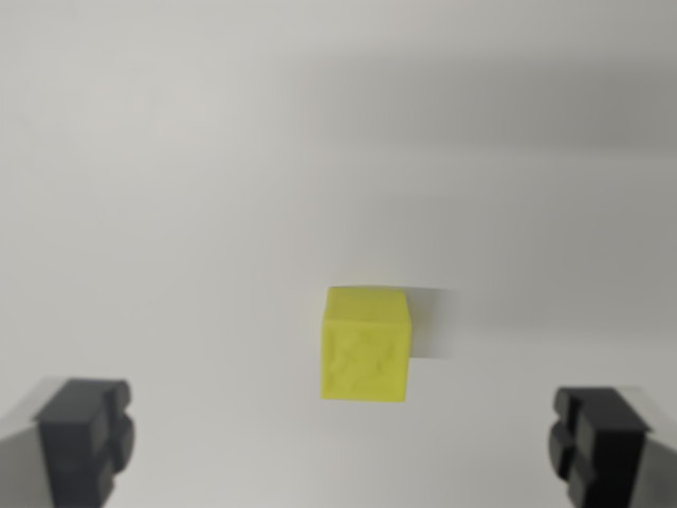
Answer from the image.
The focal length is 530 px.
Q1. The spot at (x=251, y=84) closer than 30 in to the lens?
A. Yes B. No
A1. A. Yes

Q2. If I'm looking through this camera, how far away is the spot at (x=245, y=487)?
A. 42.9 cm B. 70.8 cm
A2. A. 42.9 cm

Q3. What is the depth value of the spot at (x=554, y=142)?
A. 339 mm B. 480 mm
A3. A. 339 mm

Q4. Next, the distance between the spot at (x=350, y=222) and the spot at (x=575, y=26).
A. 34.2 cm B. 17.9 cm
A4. B. 17.9 cm

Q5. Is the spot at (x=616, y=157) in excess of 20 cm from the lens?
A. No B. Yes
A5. B. Yes

